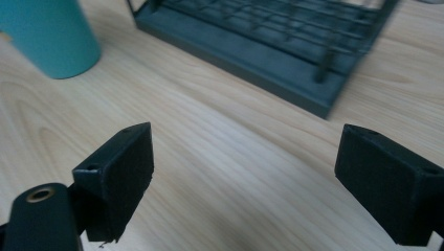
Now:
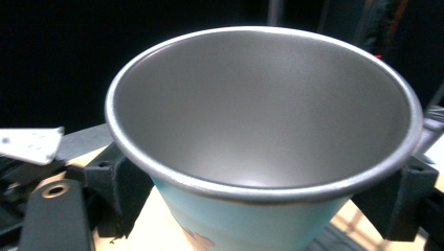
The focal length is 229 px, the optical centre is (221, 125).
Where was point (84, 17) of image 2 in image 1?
out of view
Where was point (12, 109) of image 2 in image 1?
out of view
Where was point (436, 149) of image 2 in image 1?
out of view
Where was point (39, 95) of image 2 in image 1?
out of view
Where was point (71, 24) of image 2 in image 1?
out of view
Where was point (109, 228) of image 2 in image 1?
on the gripper
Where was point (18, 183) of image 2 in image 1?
out of view
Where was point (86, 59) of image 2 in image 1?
out of view
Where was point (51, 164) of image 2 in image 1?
out of view
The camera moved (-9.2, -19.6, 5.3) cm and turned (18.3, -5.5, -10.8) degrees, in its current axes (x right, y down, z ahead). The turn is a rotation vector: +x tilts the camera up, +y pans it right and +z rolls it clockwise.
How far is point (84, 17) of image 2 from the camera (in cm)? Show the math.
Match in image 1: out of view, so can't triangulate
Estimated depth ≈ 59.1 cm
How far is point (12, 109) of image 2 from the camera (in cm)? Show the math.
Match in image 1: out of view, so can't triangulate
Estimated depth ≈ 58.6 cm
